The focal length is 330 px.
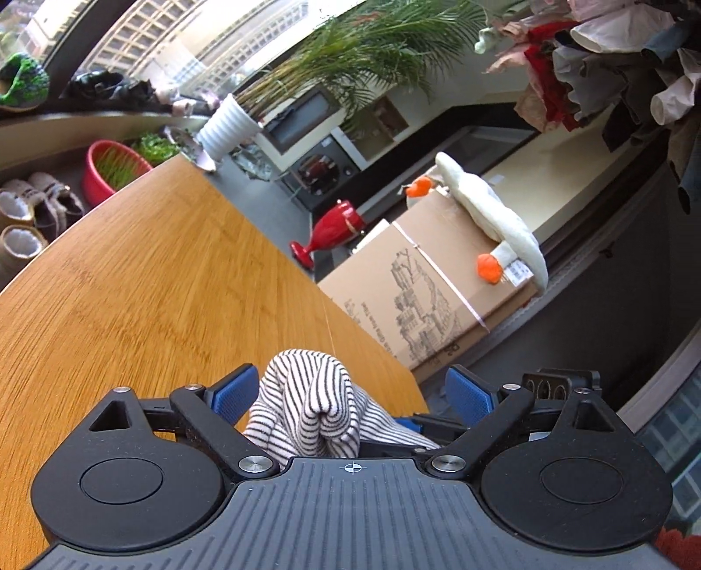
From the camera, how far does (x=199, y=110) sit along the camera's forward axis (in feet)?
5.331

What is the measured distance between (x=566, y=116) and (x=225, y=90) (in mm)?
2258

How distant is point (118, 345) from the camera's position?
126 millimetres

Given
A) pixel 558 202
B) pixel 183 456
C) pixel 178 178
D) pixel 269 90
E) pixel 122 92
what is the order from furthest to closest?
pixel 269 90
pixel 558 202
pixel 122 92
pixel 178 178
pixel 183 456

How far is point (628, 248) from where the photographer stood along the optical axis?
1.292 m

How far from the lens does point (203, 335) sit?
0.192m

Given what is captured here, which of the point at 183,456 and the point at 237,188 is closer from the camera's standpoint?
the point at 183,456

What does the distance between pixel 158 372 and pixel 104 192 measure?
0.876m

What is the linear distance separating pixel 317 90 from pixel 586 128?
9.889 feet

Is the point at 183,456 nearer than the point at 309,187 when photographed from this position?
Yes

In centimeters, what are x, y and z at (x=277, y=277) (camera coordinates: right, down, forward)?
(-8.2, -1.3, 35.8)

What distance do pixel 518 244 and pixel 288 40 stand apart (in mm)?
2256

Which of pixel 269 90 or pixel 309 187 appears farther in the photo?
pixel 309 187

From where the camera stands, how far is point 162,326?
16.3 cm

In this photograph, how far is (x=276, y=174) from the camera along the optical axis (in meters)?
3.470

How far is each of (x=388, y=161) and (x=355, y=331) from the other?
3.767 metres

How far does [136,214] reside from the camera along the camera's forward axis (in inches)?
7.68

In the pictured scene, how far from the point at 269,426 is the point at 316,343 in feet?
0.705

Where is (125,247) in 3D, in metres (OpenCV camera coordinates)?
(-0.141, -0.026, 0.168)

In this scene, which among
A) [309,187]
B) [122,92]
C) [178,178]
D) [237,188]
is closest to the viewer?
[178,178]

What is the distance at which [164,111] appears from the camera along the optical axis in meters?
1.180

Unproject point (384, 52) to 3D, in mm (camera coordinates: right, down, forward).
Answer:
(198, -1435, 1608)

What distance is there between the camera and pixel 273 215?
248.9 centimetres
